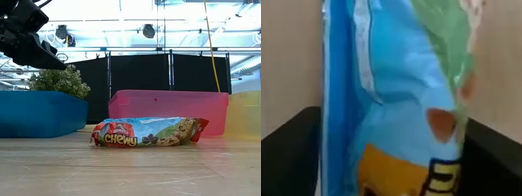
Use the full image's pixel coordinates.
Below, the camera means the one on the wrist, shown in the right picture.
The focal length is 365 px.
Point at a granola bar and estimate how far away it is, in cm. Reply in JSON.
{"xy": [404, 23], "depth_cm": 6.8}
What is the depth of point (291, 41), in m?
0.10
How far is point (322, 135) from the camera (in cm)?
8.6
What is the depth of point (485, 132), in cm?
8.6
